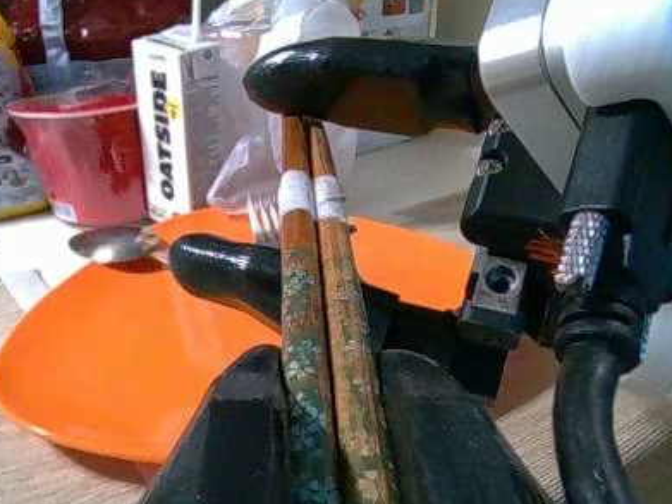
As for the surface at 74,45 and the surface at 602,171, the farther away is the surface at 74,45.
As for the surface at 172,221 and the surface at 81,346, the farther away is the surface at 172,221.
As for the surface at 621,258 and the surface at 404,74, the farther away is the surface at 404,74.
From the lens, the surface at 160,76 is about 16.6 inches away.
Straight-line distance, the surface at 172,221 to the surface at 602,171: 14.5 inches.
